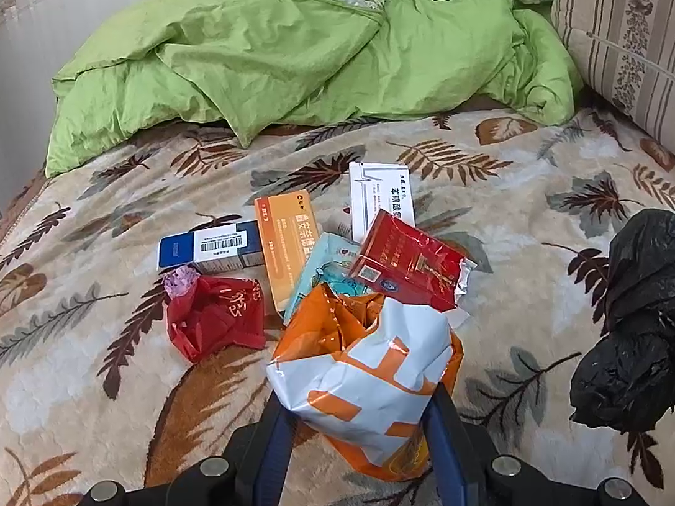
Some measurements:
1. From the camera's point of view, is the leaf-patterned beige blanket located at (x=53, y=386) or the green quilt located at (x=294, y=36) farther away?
the green quilt
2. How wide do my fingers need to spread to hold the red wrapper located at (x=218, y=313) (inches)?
2.0 inches
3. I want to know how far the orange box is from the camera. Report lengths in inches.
11.6 inches
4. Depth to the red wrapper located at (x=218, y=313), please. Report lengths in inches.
10.0 inches
